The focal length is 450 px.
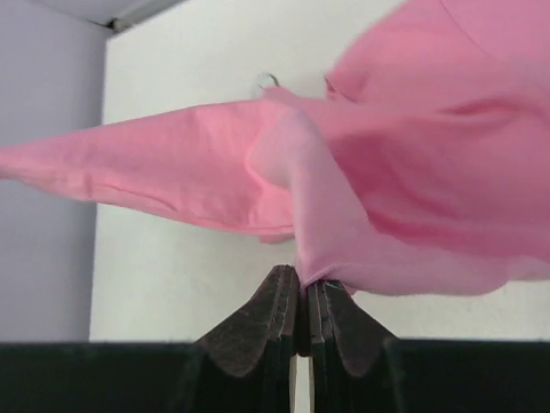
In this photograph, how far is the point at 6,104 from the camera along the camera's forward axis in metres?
0.774

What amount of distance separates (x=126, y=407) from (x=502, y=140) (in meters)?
0.390

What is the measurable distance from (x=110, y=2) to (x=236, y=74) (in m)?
0.364

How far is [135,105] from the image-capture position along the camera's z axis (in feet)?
2.575

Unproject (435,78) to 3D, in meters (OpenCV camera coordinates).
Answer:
(0.152, -0.122, 0.415)

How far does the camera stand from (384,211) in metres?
0.418

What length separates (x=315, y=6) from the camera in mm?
526

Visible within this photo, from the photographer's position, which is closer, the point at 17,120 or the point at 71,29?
the point at 17,120

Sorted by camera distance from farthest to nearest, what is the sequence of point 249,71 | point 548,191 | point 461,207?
point 249,71 > point 461,207 > point 548,191

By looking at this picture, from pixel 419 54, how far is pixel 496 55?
76mm

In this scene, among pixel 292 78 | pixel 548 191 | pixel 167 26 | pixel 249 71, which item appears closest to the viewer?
pixel 548 191

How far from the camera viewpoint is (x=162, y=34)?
74.4 cm

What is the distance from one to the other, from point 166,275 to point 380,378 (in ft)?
2.220

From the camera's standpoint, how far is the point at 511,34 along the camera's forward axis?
14.52 inches

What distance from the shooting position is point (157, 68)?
2.449ft

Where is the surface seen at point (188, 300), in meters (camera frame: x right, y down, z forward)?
(-0.122, 0.132, 0.648)

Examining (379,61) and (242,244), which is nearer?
(379,61)

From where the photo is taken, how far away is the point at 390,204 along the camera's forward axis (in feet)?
1.372

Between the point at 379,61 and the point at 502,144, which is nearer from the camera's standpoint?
the point at 502,144

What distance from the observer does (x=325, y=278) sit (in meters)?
0.124

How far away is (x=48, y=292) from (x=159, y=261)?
264mm

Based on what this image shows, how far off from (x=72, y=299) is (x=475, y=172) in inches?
29.51

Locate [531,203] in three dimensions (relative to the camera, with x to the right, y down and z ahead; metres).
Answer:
(0.206, -0.003, 0.348)
